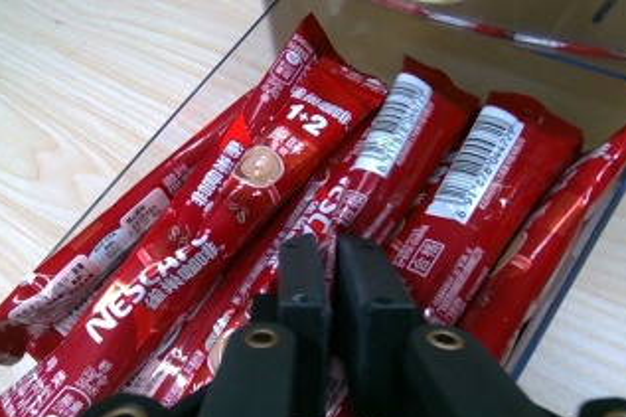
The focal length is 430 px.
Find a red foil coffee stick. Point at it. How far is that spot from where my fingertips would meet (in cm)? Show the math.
Where the fingertips would meet: pixel (317, 262), depth: about 11.2 cm
Red foil coffee stick: pixel (510, 293), depth: about 9.3 cm
Ahead = object depth - fingertip depth = 9.3 - 11.2 = -1.9 cm
Right of the fingertips: about 4.1 cm
Down from the fingertips: about 0.6 cm
Total distance = sqrt(ahead^2 + right^2 + down^2) = sqrt((-1.9)^2 + 4.1^2 + 0.6^2) = 4.6 cm
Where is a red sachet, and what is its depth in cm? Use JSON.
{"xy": [155, 289], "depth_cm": 11.2}
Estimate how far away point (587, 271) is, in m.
0.169
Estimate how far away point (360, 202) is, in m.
0.109
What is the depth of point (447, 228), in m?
0.104
